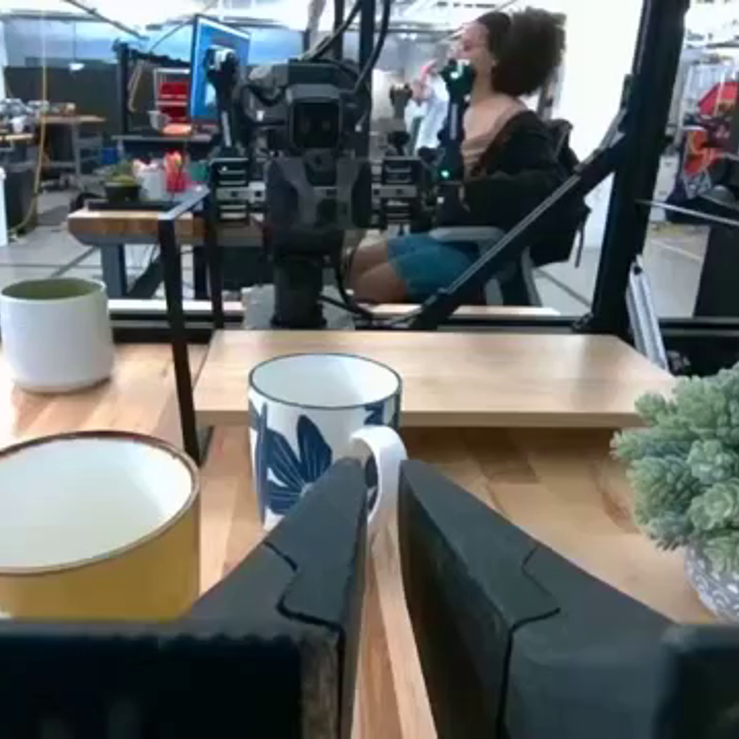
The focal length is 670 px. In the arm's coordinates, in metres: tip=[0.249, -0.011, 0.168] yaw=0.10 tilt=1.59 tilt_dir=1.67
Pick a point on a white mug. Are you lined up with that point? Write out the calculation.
White mug: pixel (347, 380)
Spot straight below the gripper: below the image
Offset right in the image: about 0.002 m
Offset up in the image: about 0.284 m
Image right, in the arm's axes = (cos(yaw), sin(yaw)) = (cos(0.10), sin(0.10)) = (0.995, 0.100)
Image up, in the arm's axes = (-sin(yaw), cos(yaw)) = (-0.100, 0.995)
Move = offset right * image right + offset up * image up = 0.002 * (0.995, 0.100) + 0.284 * (-0.100, 0.995) = (-0.026, 0.283) m
New position = tip + move = (0.249, -0.011) + (-0.026, 0.283) = (0.223, 0.272) m
Length of the move = sqrt((-0.026)^2 + 0.283^2) = 0.284 m
Lined up (within 0.02 m)? 0.284 >= 0.02, so no
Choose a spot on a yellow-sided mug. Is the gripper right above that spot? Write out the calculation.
Yellow-sided mug: pixel (60, 524)
Spot straight below the gripper: below the image
Offset right in the image: about -0.111 m
Offset up in the image: about 0.121 m
Image right, in the arm's axes = (cos(yaw), sin(yaw)) = (cos(0.10), sin(0.10)) = (0.995, 0.100)
Image up, in the arm's axes = (-sin(yaw), cos(yaw)) = (-0.100, 0.995)
Move = offset right * image right + offset up * image up = -0.111 * (0.995, 0.100) + 0.121 * (-0.100, 0.995) = (-0.123, 0.109) m
New position = tip + move = (0.249, -0.011) + (-0.123, 0.109) = (0.126, 0.098) m
Length of the move = sqrt((-0.123)^2 + 0.109^2) = 0.164 m
Lined up (within 0.02 m)? 0.164 >= 0.02, so no
